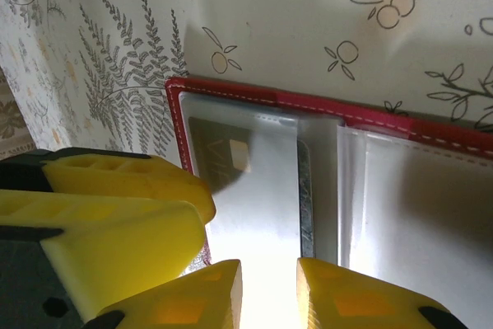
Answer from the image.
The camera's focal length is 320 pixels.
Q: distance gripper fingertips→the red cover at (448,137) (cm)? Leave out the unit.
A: 6.0
